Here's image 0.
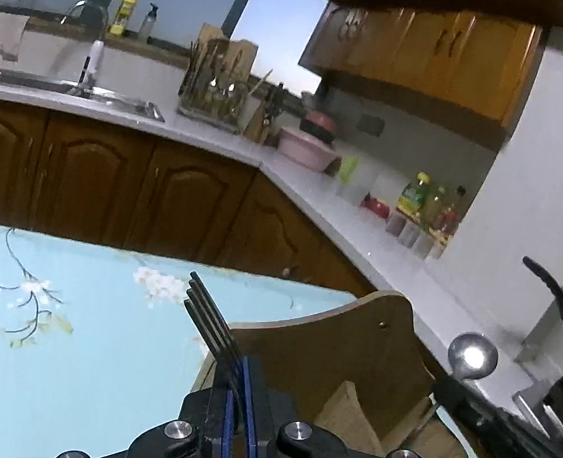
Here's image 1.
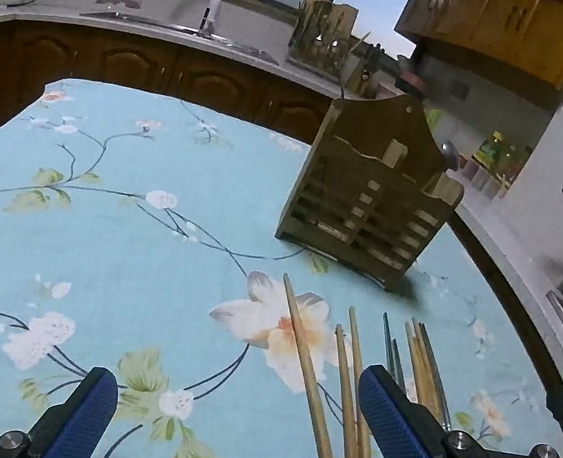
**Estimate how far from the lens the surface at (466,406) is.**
269mm

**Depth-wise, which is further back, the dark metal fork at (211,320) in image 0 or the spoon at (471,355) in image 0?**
the spoon

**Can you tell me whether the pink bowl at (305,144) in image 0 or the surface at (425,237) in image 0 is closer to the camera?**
the surface at (425,237) in image 0

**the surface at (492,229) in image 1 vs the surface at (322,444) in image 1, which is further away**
the surface at (492,229) in image 1

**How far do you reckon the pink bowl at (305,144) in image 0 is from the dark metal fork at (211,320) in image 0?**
1494mm

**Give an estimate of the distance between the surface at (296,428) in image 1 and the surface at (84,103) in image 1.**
490mm

